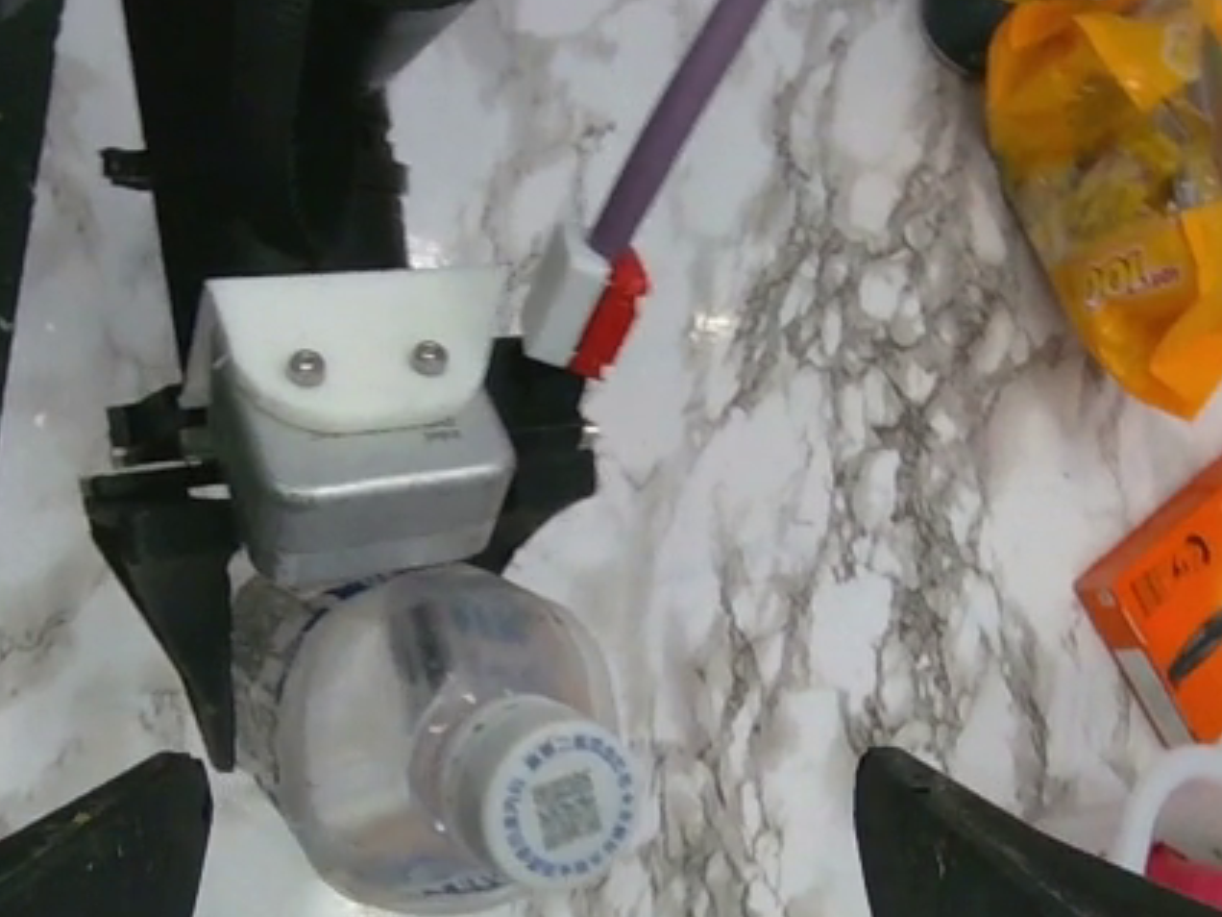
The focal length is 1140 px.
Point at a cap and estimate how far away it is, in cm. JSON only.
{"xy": [537, 780], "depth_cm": 17.9}
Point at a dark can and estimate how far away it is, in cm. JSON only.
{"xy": [964, 4], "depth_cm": 51.2}
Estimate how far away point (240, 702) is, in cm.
26.8
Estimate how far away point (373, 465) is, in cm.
17.2
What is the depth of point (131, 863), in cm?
12.4
